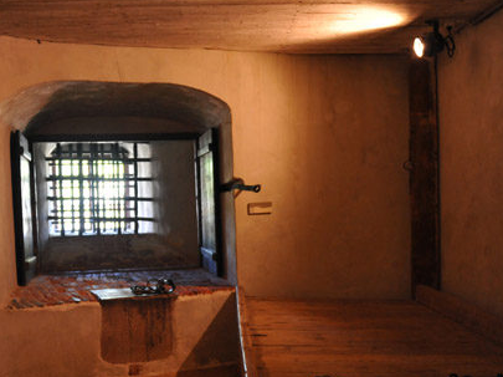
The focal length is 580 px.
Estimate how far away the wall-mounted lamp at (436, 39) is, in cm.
400.8
